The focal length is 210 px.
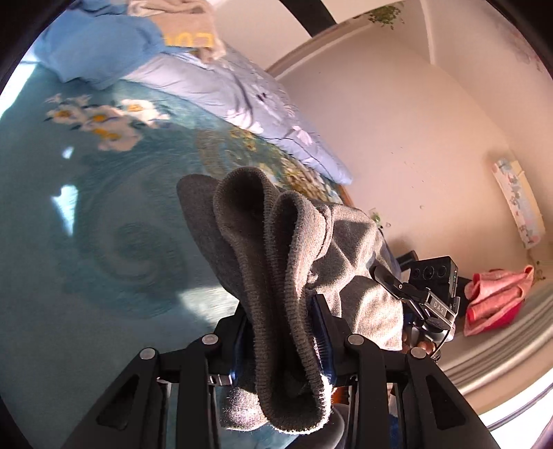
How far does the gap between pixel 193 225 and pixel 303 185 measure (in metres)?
0.566

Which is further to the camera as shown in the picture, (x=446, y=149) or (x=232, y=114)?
(x=446, y=149)

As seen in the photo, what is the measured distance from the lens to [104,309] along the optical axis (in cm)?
12.7

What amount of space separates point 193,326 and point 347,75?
324.1 centimetres

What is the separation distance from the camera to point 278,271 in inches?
4.02

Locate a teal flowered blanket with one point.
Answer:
[86,225]

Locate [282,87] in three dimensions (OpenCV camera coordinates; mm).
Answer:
(14, -1093, 1197)

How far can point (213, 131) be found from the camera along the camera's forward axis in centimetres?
37.7

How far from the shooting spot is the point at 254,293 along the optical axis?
9.2cm

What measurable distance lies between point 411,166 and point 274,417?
2.385 metres

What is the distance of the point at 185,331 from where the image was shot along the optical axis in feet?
0.593

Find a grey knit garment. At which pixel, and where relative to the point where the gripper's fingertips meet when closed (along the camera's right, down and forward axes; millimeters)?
(276,262), offset (-1, -25, -27)

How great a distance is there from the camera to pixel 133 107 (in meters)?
0.225

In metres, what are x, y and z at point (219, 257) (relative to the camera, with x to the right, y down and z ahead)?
(-0.032, 0.008, 0.108)

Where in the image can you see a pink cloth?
(494, 296)

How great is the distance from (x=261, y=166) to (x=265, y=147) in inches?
4.39

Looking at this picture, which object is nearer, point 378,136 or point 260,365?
point 260,365

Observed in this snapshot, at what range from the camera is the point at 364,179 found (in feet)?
6.911

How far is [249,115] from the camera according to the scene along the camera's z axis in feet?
1.572

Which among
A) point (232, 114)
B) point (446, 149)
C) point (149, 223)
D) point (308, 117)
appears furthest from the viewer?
point (308, 117)
